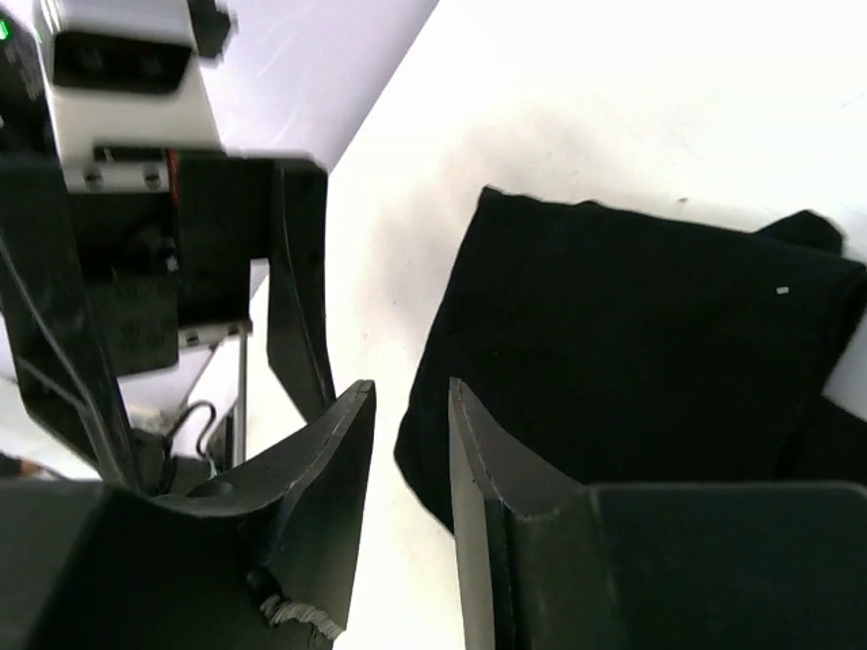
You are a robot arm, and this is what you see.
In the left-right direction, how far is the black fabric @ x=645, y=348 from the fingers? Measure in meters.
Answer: Should be 0.101m right.
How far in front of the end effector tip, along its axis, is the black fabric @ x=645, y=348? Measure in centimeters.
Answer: Roughly 6.4cm ahead of the tips.
